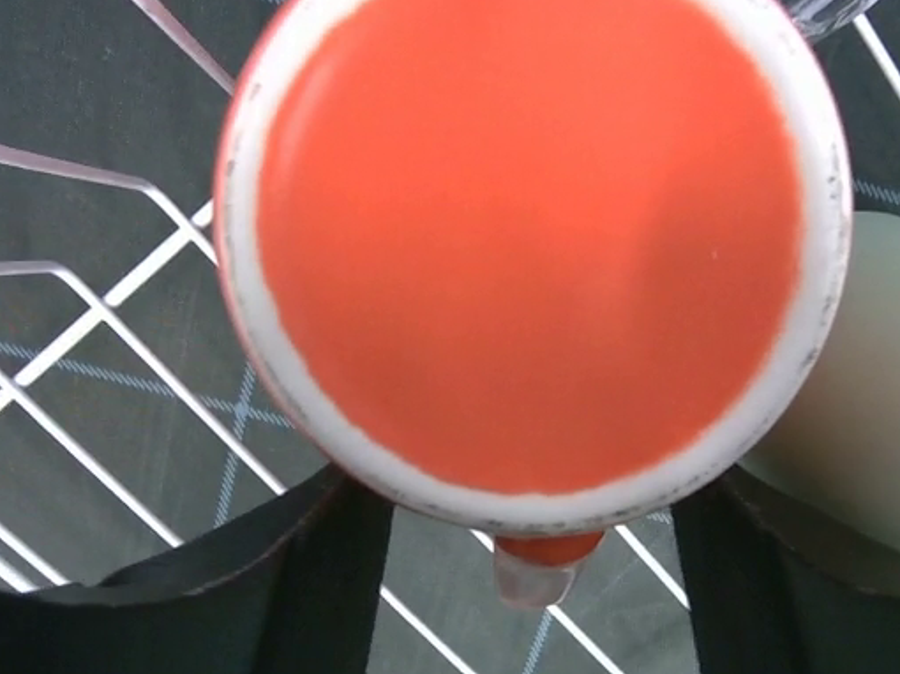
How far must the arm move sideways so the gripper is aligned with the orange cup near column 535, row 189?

Right by 2mm.

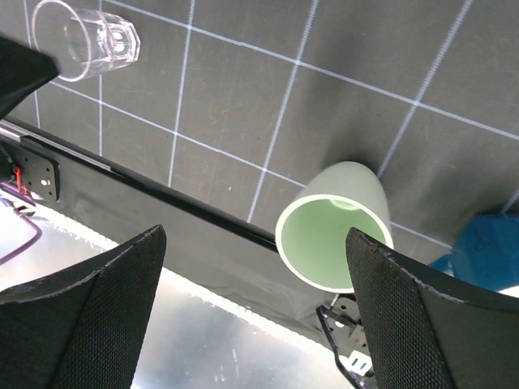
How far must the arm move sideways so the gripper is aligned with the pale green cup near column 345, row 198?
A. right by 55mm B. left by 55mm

A.

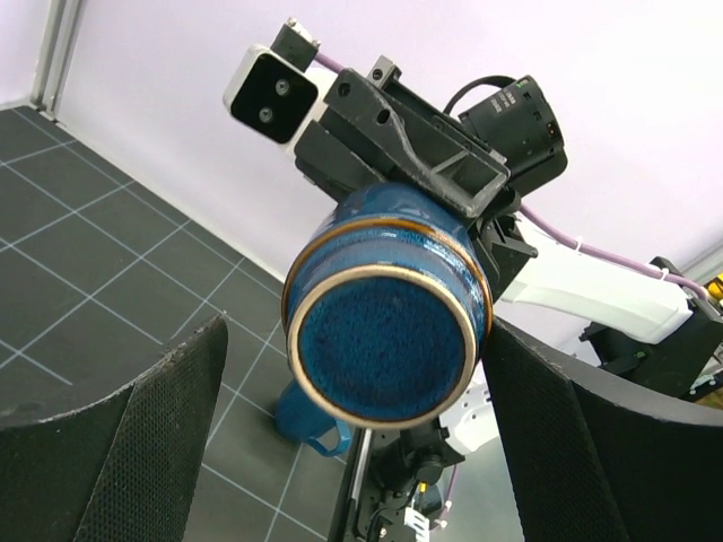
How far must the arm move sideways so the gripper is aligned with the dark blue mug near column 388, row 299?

Right by 9mm.

